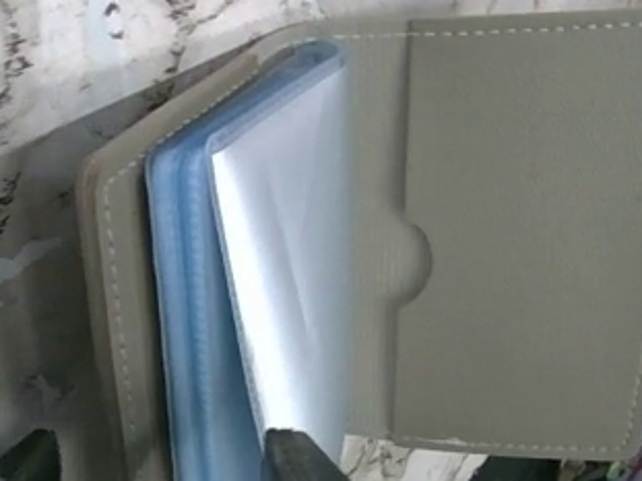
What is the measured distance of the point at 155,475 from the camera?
0.495 feet

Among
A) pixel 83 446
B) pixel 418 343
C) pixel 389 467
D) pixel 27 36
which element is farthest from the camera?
pixel 389 467

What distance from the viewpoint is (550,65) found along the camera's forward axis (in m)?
0.187

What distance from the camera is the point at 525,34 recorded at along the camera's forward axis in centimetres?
18.4

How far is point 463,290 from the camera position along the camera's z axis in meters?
0.204

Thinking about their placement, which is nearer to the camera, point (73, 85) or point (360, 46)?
point (73, 85)

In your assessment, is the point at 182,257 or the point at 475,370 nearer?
the point at 182,257

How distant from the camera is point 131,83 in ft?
0.497

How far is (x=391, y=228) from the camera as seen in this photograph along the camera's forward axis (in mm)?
198

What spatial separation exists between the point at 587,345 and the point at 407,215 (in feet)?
0.168

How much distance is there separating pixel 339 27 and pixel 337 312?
0.192 ft

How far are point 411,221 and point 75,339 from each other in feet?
0.260

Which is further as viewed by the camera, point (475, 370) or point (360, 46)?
point (475, 370)

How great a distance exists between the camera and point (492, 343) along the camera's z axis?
0.208m

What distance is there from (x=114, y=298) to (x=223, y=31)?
0.061 meters

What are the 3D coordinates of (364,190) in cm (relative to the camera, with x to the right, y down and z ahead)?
(0.9, -1.0, 19.4)

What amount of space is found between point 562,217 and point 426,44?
47 millimetres

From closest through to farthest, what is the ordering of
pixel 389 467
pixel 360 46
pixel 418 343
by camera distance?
pixel 360 46, pixel 418 343, pixel 389 467

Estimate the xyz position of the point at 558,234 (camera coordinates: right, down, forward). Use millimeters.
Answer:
(49, -1, 198)

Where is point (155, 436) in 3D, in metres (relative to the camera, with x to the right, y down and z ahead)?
(-0.028, 0.033, 0.148)

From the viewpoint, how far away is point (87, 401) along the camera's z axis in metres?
0.160

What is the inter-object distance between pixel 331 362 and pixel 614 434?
0.073 metres

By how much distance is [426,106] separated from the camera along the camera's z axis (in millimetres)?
190
